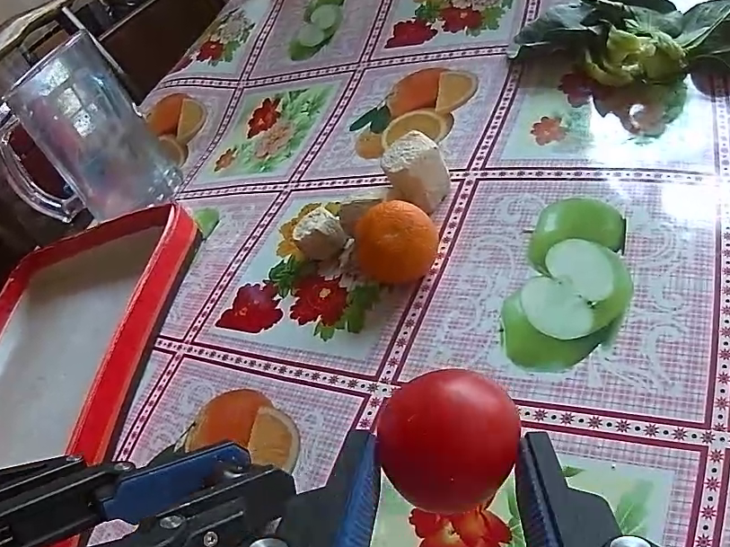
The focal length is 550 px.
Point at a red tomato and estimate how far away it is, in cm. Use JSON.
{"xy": [446, 433], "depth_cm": 11.2}
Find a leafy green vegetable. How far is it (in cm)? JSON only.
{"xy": [626, 31], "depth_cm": 25.9}
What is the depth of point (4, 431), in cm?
27.3
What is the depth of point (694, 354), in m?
0.177
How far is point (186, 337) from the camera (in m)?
0.269
